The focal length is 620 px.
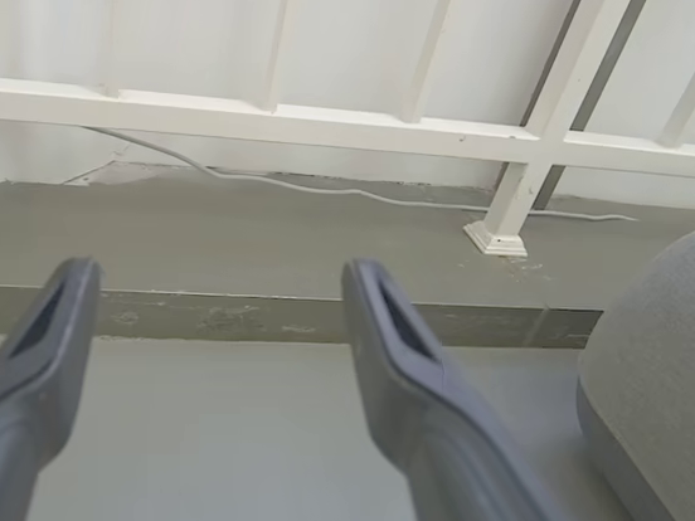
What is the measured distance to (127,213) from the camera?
82.1 centimetres

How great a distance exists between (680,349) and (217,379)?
459mm

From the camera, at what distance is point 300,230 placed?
902 millimetres

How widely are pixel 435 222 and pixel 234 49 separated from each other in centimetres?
41.0

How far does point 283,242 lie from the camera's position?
0.863m

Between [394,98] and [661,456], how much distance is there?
0.570m

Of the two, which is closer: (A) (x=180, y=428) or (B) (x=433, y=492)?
(B) (x=433, y=492)

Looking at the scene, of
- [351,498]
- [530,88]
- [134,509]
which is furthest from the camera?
[530,88]

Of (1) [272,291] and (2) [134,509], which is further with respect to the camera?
(1) [272,291]

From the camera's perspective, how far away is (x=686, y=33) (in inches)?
41.93

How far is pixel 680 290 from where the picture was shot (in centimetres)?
63.7

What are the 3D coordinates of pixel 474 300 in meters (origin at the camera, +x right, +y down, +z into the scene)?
(0.160, 0.051, 0.870)

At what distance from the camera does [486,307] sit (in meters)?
0.868

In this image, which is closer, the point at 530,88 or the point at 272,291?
the point at 272,291

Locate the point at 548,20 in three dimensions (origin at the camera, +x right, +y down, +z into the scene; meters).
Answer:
(0.283, -0.348, 0.962)

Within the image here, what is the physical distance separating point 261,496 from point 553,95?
634mm

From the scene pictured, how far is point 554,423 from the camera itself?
2.707 feet

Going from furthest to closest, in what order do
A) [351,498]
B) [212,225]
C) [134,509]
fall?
[212,225], [351,498], [134,509]

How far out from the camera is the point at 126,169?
0.919 metres

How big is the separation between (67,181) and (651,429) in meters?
0.768

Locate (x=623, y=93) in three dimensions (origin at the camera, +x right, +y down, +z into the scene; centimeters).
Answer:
(44.9, -28.0, 113.7)

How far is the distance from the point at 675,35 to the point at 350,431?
81.9cm

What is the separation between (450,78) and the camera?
0.979 meters
